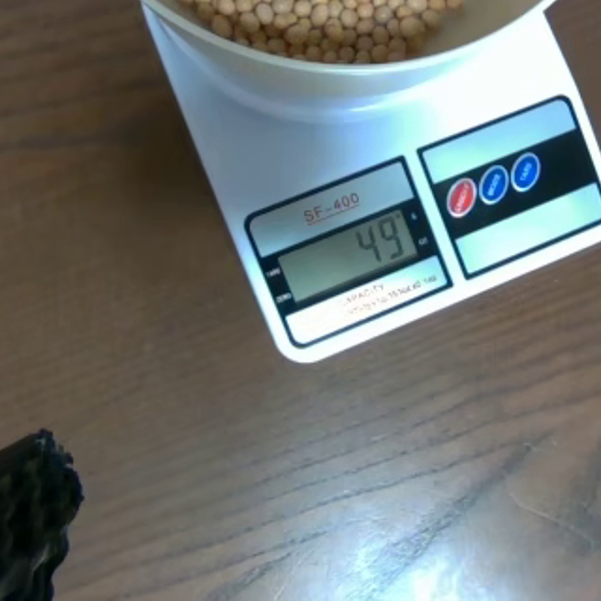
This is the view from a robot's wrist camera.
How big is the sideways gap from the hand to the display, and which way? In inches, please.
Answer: 0.4 in right
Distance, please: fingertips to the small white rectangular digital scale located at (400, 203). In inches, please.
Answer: 6.4 in
